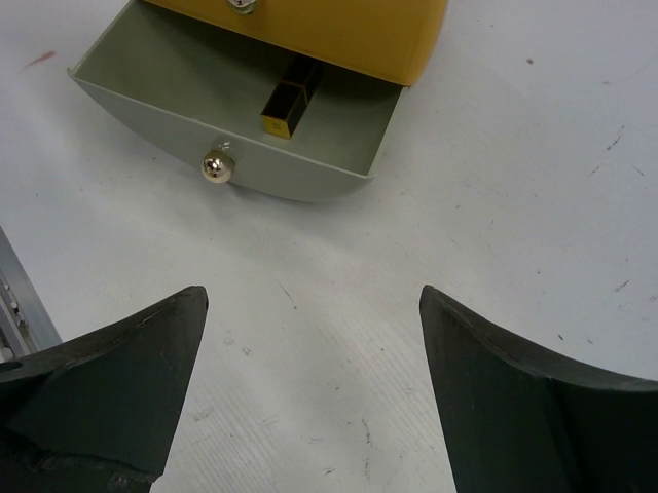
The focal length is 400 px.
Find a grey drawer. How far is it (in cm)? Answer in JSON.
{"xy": [190, 82], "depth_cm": 33.4}
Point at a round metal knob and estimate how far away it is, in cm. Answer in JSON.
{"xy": [218, 166], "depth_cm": 27.7}
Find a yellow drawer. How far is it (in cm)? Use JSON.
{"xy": [377, 38], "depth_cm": 23.6}
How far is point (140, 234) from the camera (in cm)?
32.9
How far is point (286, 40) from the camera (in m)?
0.262
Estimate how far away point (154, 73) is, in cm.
31.3
